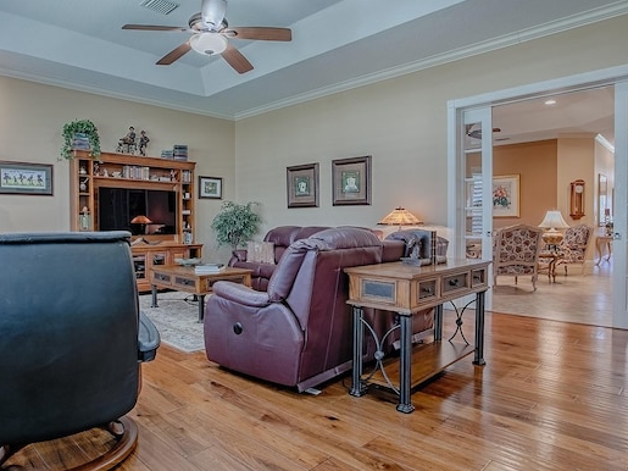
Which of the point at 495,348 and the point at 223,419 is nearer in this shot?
the point at 223,419

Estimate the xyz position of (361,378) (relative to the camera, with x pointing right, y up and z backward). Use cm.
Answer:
(29, -89, -271)

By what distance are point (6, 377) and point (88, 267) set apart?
1.57ft

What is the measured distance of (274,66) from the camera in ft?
18.0

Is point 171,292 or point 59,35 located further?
point 171,292

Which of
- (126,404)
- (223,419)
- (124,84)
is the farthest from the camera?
(124,84)

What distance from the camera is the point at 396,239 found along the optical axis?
3.23 m

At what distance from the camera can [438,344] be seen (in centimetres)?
330

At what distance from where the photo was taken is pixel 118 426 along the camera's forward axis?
2.11 metres

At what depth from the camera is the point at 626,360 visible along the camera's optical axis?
332cm

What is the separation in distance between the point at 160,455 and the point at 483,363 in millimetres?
2349

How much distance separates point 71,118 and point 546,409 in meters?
6.29

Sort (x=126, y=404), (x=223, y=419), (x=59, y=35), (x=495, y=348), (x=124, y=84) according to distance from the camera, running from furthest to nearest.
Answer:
(x=124, y=84) > (x=59, y=35) > (x=495, y=348) > (x=223, y=419) > (x=126, y=404)

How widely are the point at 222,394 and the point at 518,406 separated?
1723 mm

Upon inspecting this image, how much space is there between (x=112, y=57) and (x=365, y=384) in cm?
522

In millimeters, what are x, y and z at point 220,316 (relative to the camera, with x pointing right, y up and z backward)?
(-648, -556, -2938)

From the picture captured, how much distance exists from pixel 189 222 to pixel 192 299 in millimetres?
1982

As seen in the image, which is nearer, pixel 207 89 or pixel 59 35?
pixel 59 35

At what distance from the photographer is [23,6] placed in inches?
174

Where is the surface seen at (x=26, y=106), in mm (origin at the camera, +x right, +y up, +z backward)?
(-3739, 1671, -5390)

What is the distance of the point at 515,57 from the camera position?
4619 mm

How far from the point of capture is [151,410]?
2.40 metres

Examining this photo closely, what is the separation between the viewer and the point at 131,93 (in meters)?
6.30
